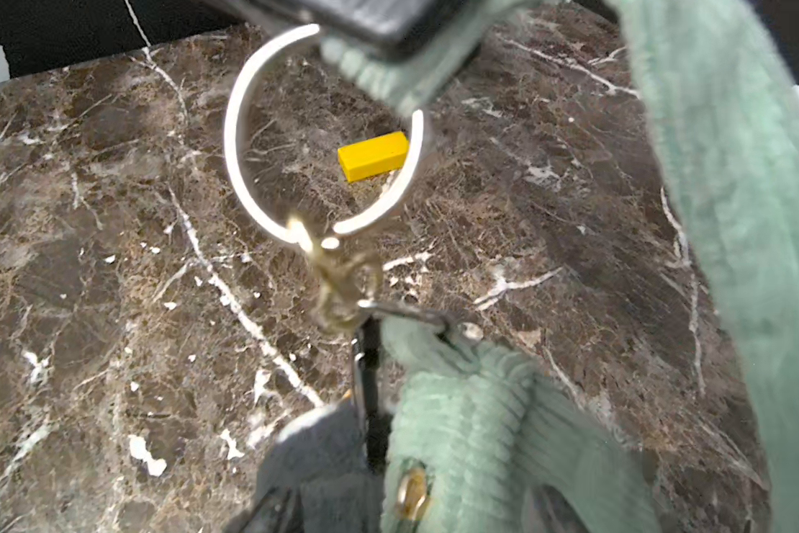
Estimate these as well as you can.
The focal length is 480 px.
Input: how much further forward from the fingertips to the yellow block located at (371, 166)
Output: Moving straight along its axis, the tool tip reaches the level of the yellow block located at (371, 166) after 31.4 cm.
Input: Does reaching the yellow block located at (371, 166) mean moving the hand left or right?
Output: In the photo, the yellow block located at (371, 166) is found to the left of the gripper.
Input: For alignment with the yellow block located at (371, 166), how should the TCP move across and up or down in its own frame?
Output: To center the yellow block located at (371, 166) on the tool axis, the gripper moves 3.1 cm left and 4.8 cm down.
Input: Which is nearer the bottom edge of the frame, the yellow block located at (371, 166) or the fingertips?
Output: The fingertips are nearer the bottom of the frame than the yellow block located at (371, 166).
